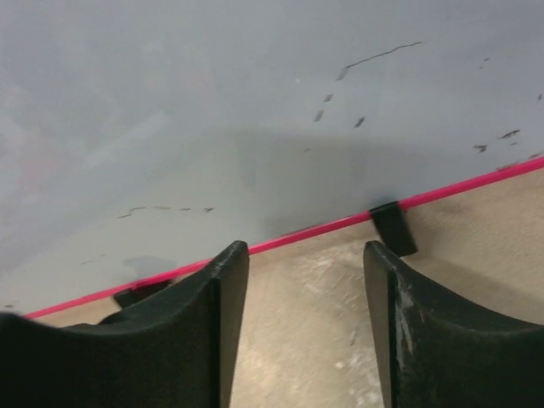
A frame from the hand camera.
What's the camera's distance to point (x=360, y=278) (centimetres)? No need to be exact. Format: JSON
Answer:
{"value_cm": 18}
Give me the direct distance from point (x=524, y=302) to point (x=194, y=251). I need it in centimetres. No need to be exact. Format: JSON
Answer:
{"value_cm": 15}
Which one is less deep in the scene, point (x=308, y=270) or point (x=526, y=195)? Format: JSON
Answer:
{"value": "point (x=526, y=195)"}
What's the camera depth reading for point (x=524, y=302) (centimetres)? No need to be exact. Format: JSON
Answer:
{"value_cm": 14}
